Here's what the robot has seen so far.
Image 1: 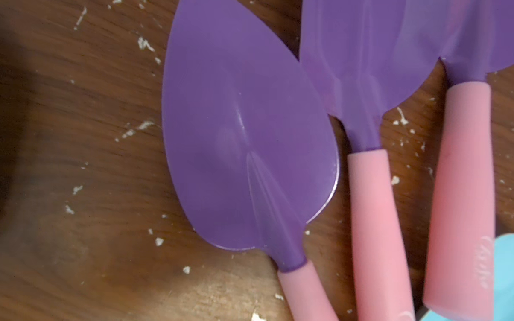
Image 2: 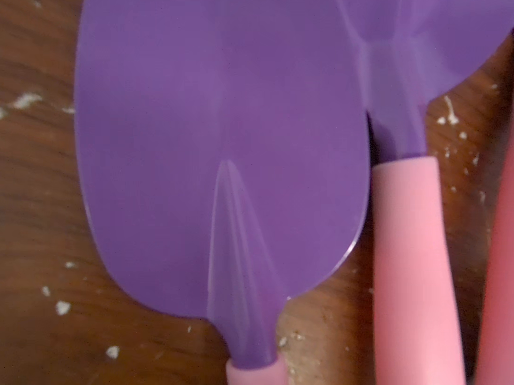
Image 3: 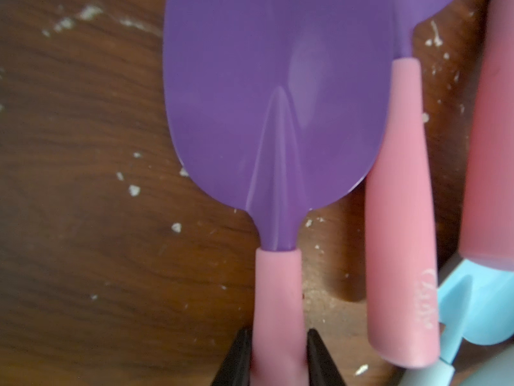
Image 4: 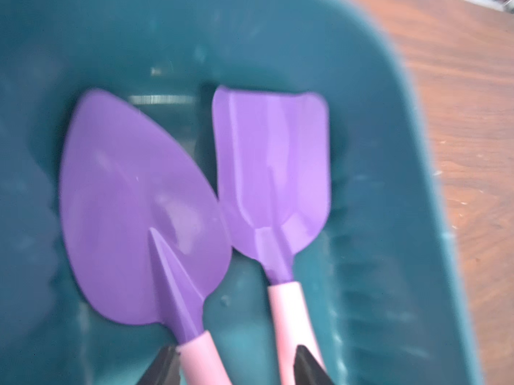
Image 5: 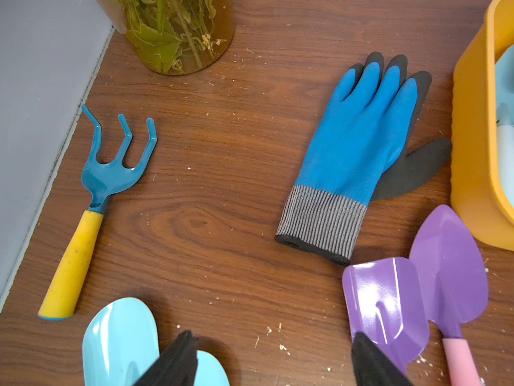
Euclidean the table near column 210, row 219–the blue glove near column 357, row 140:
18cm
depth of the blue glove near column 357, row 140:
24cm
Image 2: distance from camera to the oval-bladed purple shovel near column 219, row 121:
9cm
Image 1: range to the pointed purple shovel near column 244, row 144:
12cm
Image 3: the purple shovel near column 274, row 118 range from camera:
8cm
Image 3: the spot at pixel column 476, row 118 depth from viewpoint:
8cm
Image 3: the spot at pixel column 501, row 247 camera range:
7cm
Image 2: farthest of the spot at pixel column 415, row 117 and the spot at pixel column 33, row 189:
The spot at pixel column 415, row 117
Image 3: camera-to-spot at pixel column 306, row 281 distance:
9cm
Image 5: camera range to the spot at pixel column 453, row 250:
20cm
